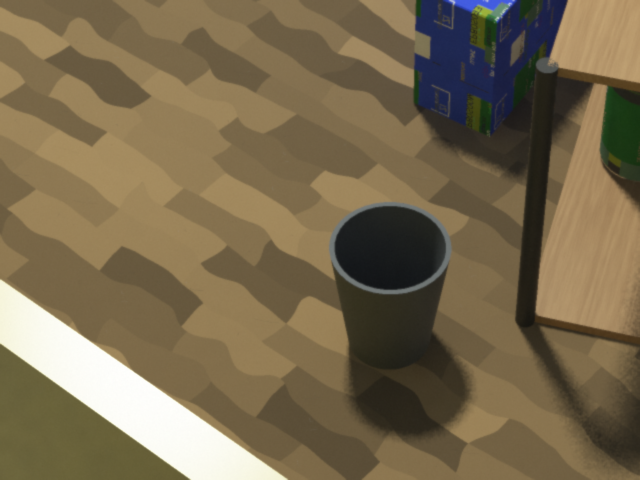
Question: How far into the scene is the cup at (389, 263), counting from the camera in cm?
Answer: Approx. 130 centimetres.

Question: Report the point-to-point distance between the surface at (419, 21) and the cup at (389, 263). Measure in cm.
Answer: Approx. 18 centimetres.

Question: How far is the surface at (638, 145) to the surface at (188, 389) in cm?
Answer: Approx. 32 centimetres.

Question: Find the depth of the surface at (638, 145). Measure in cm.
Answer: Approx. 135 centimetres.

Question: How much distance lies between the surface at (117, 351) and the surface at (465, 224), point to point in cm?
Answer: Approx. 23 centimetres.

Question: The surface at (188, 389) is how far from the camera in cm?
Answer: Approx. 129 centimetres.

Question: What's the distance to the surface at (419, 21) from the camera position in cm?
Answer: Approx. 138 centimetres.

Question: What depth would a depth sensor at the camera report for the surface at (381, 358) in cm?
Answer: Approx. 128 centimetres.

